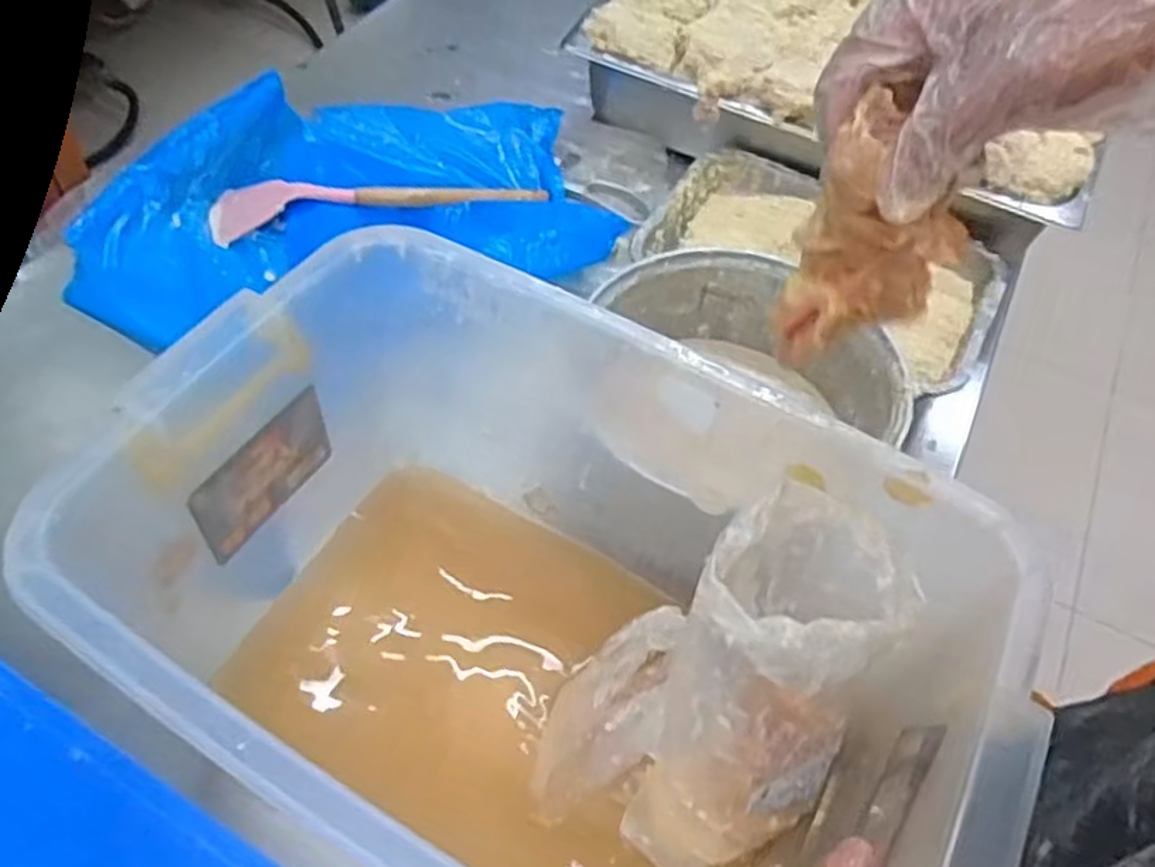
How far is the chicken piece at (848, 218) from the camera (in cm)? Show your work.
Edge pixels: (887, 85), (797, 364)
Actual span ≈ 12.9 cm
Apparent span = √((887 - 797)² + (364 - 85)²) = 293 px
Focal length ≈ 880 px
Depth = focal length × actual span / apparent span = 880 × 12.9 / 293 = 38.7 cm
